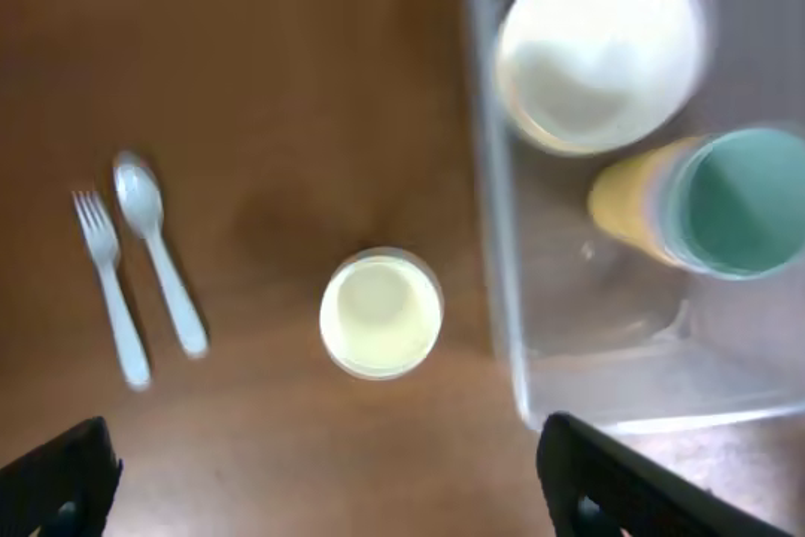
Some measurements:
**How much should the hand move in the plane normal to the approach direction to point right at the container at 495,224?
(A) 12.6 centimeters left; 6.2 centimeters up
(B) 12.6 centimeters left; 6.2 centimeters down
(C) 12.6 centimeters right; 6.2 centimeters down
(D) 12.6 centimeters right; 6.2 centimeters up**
(C) 12.6 centimeters right; 6.2 centimeters down

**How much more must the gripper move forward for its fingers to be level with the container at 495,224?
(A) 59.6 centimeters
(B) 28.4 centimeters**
(B) 28.4 centimeters

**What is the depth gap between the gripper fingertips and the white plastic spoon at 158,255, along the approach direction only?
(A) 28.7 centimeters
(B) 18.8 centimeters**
(A) 28.7 centimeters

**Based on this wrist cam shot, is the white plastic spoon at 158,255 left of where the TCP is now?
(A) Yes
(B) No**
(A) Yes

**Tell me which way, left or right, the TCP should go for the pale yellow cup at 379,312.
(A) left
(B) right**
(B) right

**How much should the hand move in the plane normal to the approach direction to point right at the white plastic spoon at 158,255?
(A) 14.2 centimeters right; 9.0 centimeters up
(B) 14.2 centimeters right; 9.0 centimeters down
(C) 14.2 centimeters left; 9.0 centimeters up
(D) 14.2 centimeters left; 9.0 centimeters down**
(D) 14.2 centimeters left; 9.0 centimeters down

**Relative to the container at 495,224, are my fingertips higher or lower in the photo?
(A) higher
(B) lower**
(B) lower

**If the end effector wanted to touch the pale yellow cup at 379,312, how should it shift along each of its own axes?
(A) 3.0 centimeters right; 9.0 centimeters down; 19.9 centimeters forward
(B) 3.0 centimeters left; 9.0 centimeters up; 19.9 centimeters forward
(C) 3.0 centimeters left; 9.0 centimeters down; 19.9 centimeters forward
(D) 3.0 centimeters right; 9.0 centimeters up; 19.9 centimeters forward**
(A) 3.0 centimeters right; 9.0 centimeters down; 19.9 centimeters forward

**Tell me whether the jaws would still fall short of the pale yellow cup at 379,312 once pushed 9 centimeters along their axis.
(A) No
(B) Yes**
(B) Yes

